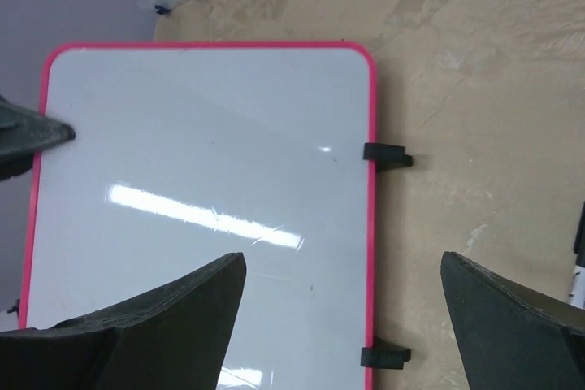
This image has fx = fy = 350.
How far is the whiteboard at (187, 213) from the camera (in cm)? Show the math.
Actual span ≈ 28.2 cm
Edges: (31, 212), (373, 216)
Apparent span = √((373 - 31)² + (216 - 212)²) = 342 px
Depth = focal length × actual span / apparent span = 350 × 28.2 / 342 = 28.9 cm
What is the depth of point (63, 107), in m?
0.29
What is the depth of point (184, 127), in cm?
28.7
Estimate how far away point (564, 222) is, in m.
0.21
